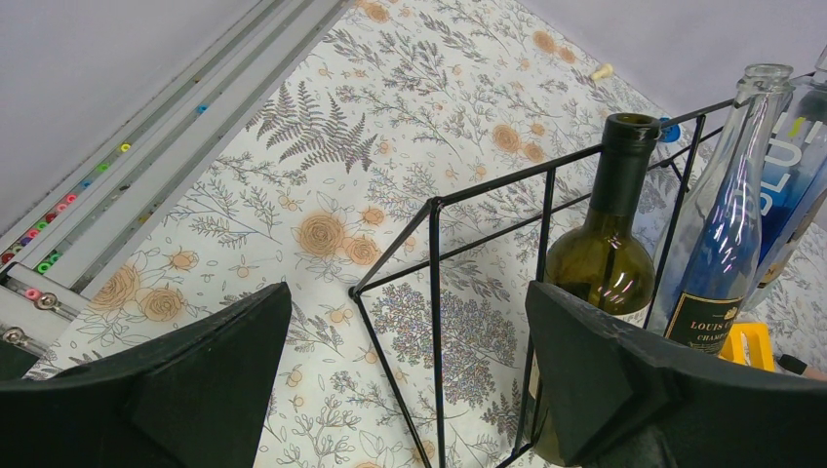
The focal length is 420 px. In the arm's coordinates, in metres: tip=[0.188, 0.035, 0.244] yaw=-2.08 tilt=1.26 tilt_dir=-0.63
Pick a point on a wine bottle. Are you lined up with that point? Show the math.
Wine bottle: at (713, 251)
Going straight down, the gripper lands at: (316, 354)
Offset right in the image ≈ 0.316 m
Offset up in the image ≈ 0.085 m
Image right, in the arm's axes = (cos(yaw), sin(yaw)) = (cos(-2.08), sin(-2.08)) = (-0.487, -0.873)
Image up, in the arm's axes = (-sin(yaw), cos(yaw)) = (0.873, -0.487)
Move = offset right × image right + offset up × image up = 0.316 × (-0.487, -0.873) + 0.085 × (0.873, -0.487) = (-0.080, -0.317) m
Target = tip + move = (0.188, 0.035) + (-0.080, -0.317) = (0.108, -0.282) m
Distance to move = √((-0.080)² + (-0.317)²) = 0.327 m
Lined up (within 0.02 m)? 0.327 ≥ 0.02, so no
